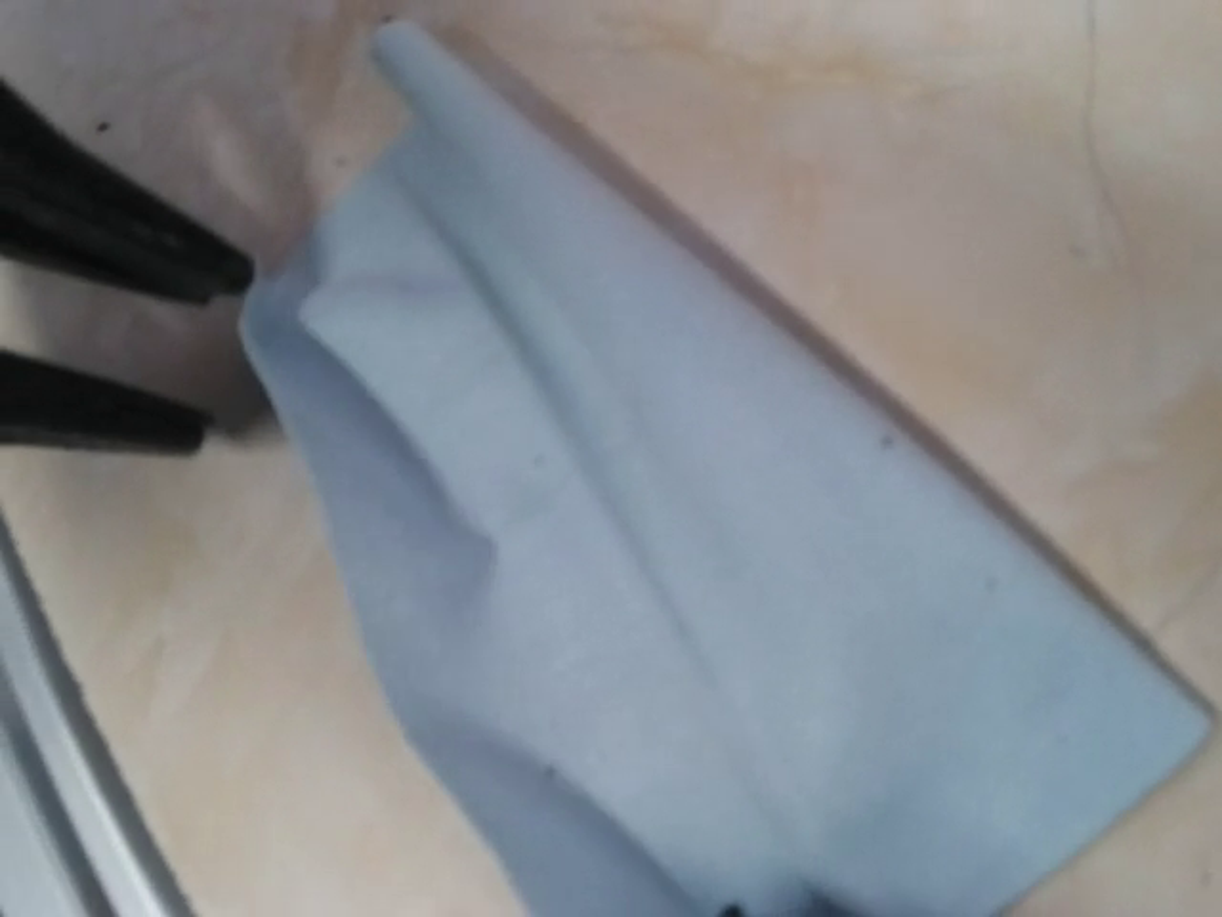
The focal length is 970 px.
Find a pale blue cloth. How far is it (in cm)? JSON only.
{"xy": [718, 654], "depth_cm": 10.9}
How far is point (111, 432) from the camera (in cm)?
12.3
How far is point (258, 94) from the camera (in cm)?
17.1
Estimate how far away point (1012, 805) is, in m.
0.09
